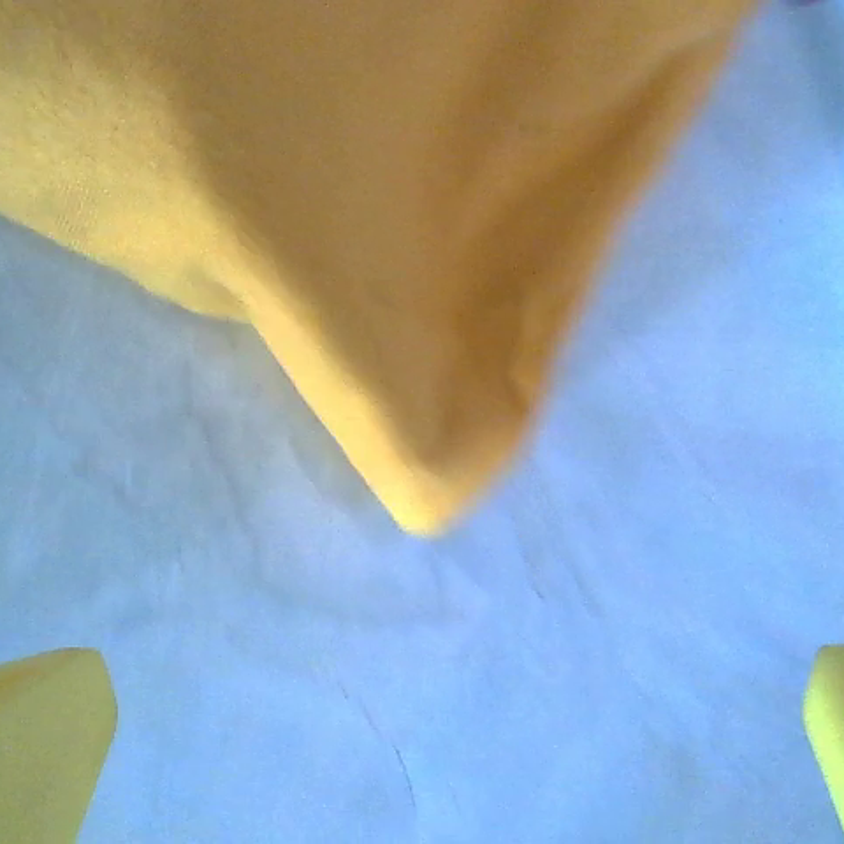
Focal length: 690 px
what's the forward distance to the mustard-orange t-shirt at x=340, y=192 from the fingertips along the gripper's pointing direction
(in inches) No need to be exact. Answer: About 2 in
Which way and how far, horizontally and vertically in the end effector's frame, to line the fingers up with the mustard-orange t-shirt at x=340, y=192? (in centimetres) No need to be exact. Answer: Left by 2 cm, up by 6 cm
